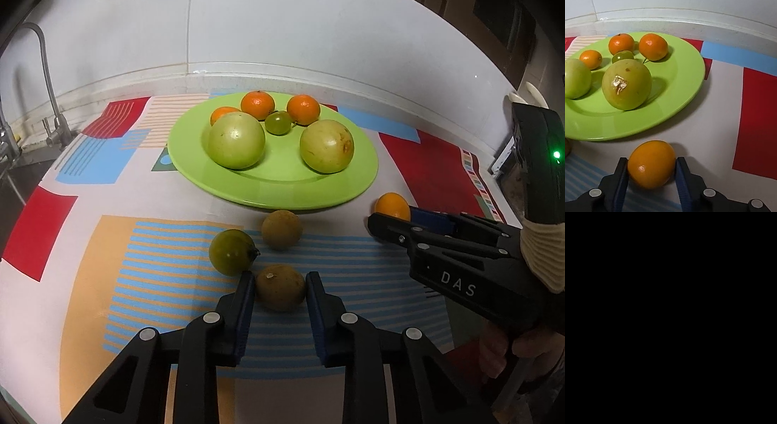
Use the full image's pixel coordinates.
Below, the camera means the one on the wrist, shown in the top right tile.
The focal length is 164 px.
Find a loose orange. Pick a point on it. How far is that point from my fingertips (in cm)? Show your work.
Where the fingertips would meet: pixel (653, 162), depth ≈ 12.9 cm
Loose orange: pixel (651, 164), depth ≈ 10.4 cm
Ahead = object depth − fingertip depth = 10.4 − 12.9 = -2.5 cm
Right of the fingertips ≈ -0.1 cm
Down from the fingertips ≈ -0.6 cm
Straight-line distance = √(ahead² + right² + down²) = √((-2.5)² + (-0.1)² + (-0.6)²) = 2.6 cm
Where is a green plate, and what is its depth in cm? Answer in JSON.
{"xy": [676, 99], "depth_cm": 15.2}
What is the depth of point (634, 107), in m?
0.15
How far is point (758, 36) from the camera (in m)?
0.19
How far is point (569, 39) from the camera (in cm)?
34.0
